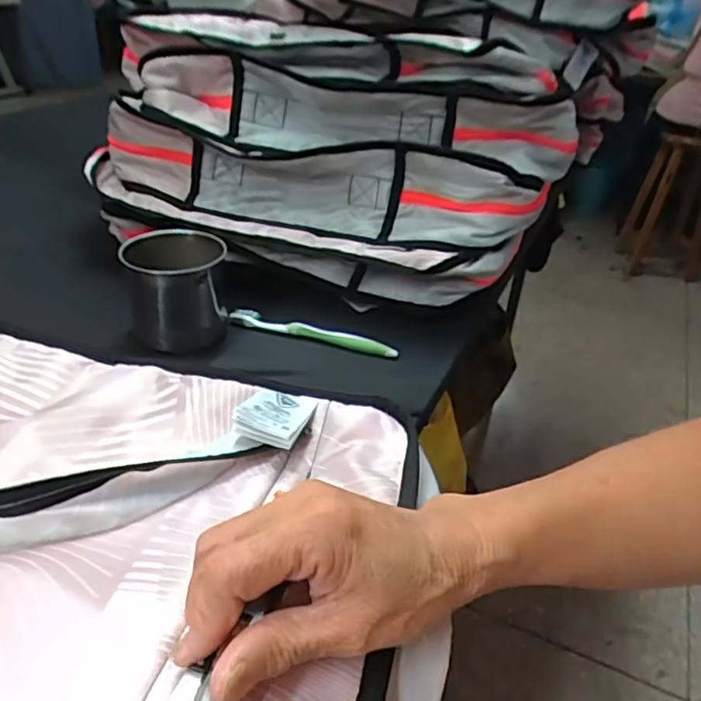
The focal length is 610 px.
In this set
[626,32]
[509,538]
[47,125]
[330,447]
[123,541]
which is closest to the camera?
[509,538]

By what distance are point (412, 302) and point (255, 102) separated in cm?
29.4

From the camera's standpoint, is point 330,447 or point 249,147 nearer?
point 330,447

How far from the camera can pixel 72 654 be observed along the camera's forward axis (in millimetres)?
254

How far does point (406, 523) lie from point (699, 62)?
2.792 m

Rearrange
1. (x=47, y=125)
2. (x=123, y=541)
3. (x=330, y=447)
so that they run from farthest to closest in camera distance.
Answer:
(x=47, y=125) > (x=330, y=447) > (x=123, y=541)

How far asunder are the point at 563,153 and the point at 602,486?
0.493 metres

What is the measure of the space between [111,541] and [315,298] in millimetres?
439

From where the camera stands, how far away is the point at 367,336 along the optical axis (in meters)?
0.629

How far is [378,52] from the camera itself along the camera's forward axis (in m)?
0.703

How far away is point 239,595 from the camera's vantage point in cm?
22.5

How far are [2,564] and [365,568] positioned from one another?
0.202 m

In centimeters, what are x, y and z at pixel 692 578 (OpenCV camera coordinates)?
(18.6, 12.4, 33.4)

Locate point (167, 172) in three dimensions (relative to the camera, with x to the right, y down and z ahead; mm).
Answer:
(-222, -215, 736)

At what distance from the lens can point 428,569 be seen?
0.252 m

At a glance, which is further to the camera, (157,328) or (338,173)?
(338,173)

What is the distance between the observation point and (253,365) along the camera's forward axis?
59.0 cm

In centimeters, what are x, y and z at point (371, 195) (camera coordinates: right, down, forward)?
(2.4, -17.4, 68.6)

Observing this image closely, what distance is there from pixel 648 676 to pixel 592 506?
1078 mm

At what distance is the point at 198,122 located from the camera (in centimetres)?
70.3

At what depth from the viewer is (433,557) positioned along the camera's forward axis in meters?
0.258

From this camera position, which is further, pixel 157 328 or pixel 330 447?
pixel 157 328

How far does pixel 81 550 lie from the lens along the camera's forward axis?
31.7 centimetres
